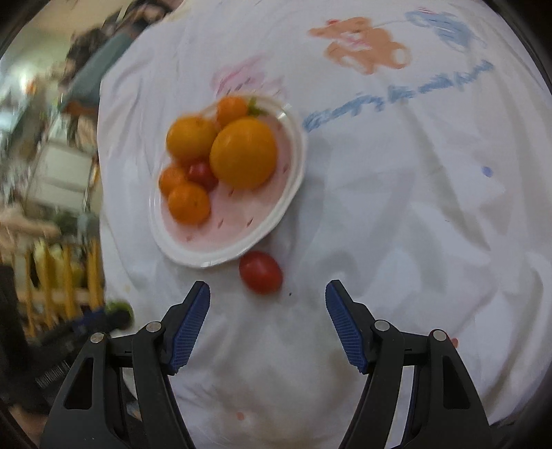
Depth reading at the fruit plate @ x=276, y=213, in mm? 159
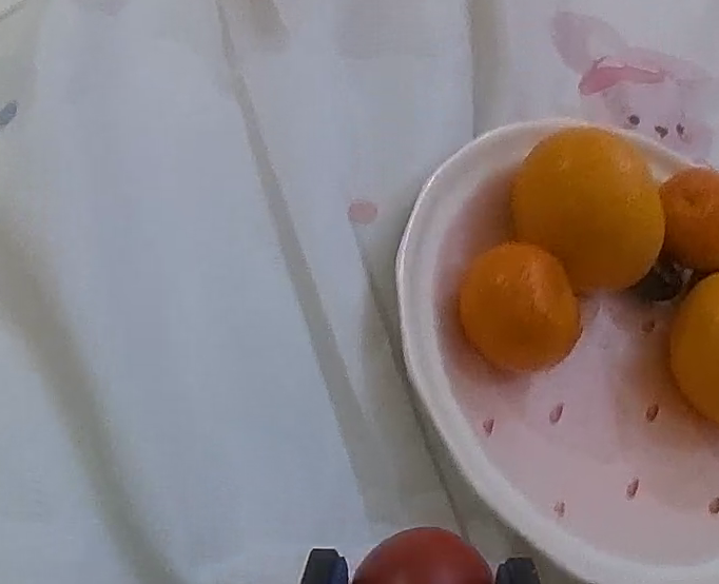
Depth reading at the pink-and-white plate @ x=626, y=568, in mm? 175
